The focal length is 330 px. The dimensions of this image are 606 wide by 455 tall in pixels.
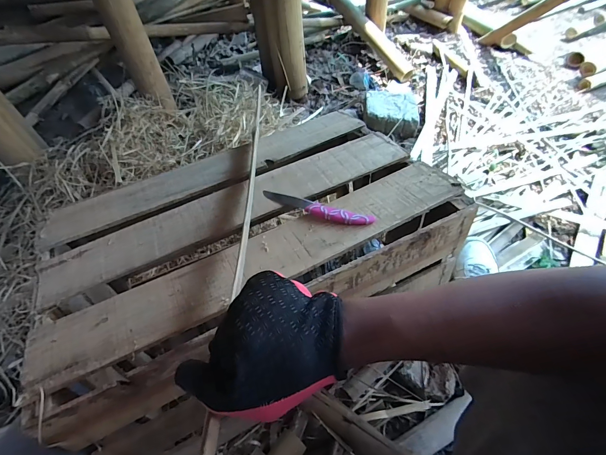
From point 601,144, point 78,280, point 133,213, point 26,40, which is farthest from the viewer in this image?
point 601,144

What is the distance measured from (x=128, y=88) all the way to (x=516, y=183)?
1.47 metres

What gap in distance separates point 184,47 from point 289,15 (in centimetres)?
71.9

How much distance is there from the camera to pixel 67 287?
42.5 centimetres

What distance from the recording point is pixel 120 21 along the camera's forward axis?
93.0 cm

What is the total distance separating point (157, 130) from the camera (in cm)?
102.6

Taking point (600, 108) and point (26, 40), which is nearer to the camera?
point (26, 40)

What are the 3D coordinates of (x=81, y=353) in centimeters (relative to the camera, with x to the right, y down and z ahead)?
(-24.7, 14.0, 36.4)

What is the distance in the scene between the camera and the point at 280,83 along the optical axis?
4.466ft

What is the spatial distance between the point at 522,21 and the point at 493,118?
521 millimetres

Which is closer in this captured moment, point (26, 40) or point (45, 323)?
point (45, 323)

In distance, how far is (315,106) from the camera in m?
1.35

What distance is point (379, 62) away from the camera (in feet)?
5.00

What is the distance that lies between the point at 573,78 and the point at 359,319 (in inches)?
70.63

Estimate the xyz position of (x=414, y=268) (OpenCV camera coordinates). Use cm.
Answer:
(16.9, 6.2, 49.6)

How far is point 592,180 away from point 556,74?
0.74 m

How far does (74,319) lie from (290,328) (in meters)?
0.32

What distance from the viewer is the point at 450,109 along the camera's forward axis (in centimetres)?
133.4

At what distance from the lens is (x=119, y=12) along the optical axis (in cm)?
91.6

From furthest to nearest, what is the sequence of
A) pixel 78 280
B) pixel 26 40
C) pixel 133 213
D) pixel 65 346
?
pixel 26 40
pixel 133 213
pixel 78 280
pixel 65 346

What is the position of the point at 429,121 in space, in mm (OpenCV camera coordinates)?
(503, -418, 1293)

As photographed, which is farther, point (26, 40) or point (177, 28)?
point (177, 28)

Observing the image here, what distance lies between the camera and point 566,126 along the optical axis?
1242 mm
